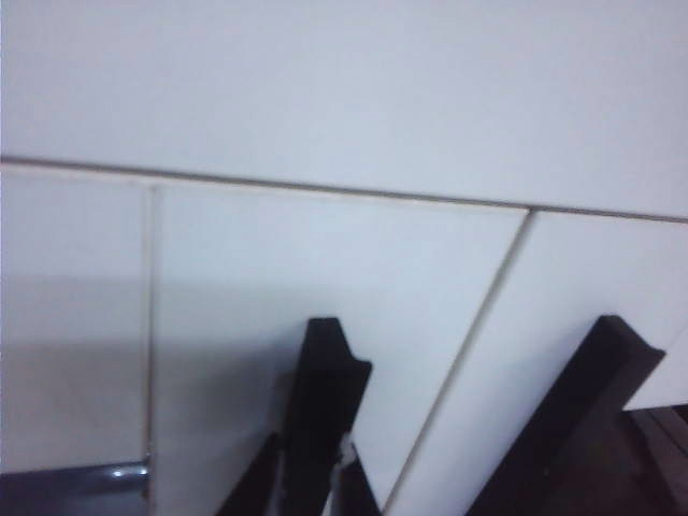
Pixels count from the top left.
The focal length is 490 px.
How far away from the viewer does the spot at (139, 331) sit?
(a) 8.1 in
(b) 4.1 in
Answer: (b) 4.1 in
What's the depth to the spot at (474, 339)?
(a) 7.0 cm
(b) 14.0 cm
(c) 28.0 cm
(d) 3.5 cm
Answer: (b) 14.0 cm
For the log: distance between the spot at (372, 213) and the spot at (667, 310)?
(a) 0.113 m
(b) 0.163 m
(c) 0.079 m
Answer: (a) 0.113 m
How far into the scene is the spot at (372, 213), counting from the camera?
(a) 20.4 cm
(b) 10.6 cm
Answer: (b) 10.6 cm
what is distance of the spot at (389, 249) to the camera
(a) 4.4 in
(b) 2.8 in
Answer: (a) 4.4 in
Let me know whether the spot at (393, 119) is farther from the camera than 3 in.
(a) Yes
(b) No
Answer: (a) Yes
